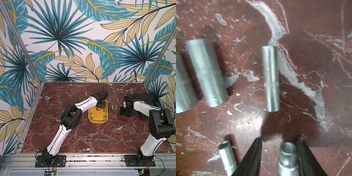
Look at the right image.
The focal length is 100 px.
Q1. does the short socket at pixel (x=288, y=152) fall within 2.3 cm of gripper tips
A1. Yep

